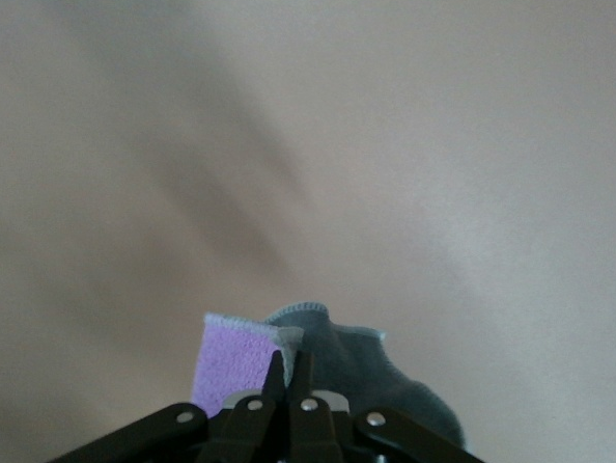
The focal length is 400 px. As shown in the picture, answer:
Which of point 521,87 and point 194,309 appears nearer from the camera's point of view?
point 521,87

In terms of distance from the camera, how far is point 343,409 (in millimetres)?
123

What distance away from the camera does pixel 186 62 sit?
1.202ft

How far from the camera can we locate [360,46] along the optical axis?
355 mm

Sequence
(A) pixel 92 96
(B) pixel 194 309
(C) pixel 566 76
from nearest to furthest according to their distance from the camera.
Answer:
1. (C) pixel 566 76
2. (A) pixel 92 96
3. (B) pixel 194 309

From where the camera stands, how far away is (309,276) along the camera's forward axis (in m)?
0.430

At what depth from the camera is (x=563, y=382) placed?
45.6cm

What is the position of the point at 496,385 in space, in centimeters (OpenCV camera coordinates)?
(22.2, 18.1, 46.2)

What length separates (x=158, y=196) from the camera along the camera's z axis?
409 mm

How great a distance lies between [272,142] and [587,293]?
368 mm

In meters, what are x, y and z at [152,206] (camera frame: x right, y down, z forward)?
(-0.158, -0.026, 0.412)

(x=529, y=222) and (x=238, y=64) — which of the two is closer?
(x=238, y=64)

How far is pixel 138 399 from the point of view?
19.46 inches

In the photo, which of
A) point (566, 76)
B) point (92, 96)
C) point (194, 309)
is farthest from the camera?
point (194, 309)

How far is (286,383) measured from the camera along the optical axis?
134 millimetres

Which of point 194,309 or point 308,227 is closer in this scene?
point 308,227

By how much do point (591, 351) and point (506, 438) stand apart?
14.9 cm

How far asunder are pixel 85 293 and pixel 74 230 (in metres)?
0.073

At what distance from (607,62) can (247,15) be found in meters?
0.320

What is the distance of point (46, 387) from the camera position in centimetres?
49.4

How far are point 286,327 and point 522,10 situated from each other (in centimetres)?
34.3

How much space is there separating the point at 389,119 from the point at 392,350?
25.3 centimetres

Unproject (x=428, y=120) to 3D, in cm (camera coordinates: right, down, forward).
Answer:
(11.3, -10.3, 37.3)
